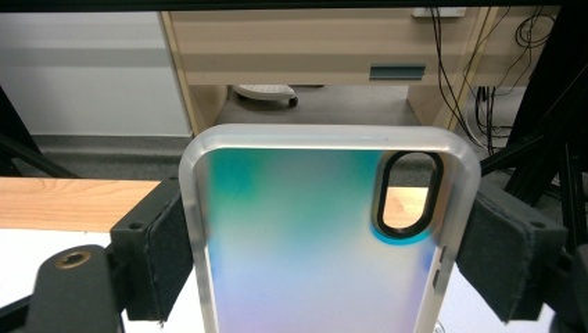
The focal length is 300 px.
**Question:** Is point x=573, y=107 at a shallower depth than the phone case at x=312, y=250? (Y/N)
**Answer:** N

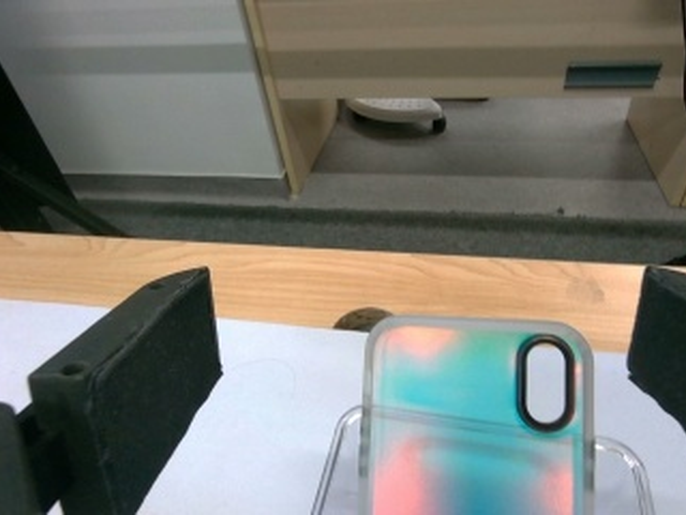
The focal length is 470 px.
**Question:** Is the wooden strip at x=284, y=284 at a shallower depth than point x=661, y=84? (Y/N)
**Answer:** Y

